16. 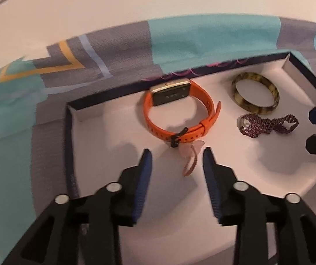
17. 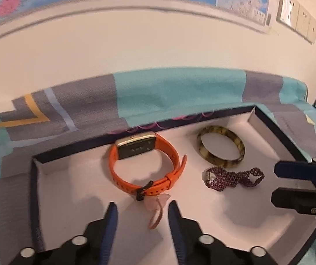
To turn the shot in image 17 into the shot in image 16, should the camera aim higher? No.
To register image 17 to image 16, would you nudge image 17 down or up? Up.
